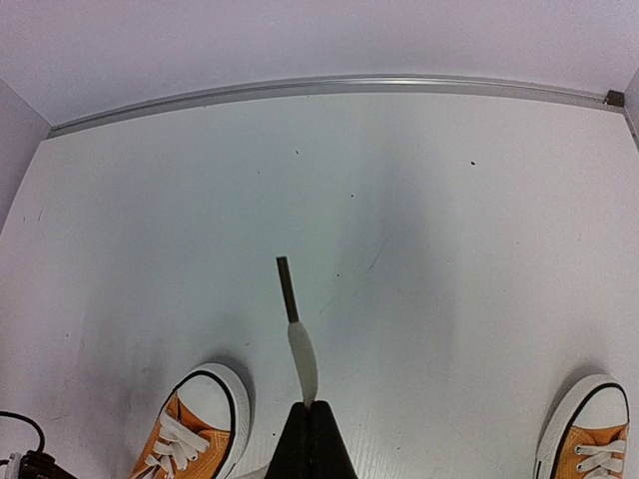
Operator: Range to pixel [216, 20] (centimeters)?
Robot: Pixel [216, 20] sits about 39.2 cm away.
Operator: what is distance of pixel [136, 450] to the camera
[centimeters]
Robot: Somewhere near 30.4 cm.
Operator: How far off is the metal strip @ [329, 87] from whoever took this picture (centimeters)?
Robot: That's 44.8 cm.
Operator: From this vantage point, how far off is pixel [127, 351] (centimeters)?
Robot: The depth is 35.3 cm.
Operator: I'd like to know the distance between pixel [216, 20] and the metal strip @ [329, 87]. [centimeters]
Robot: That's roughly 18.7 cm.
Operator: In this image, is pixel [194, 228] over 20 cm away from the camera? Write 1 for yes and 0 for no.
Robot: 1
